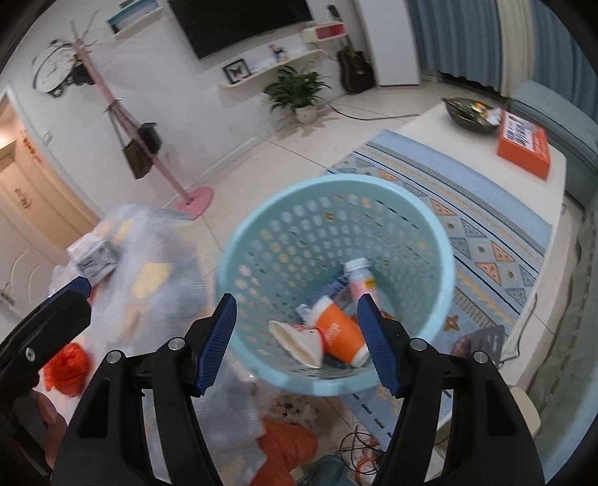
| nearer to lens (the paper cup at (299, 342) / point (282, 314)) | The paper cup at (299, 342). |
| range to point (263, 106) | 167.3 centimeters. |
| nearer to lens (point (385, 306) / point (321, 189)) | Point (321, 189). |
| the basket at (258, 239) depth (from camera) | 32.0 centimeters. |
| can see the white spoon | No. |
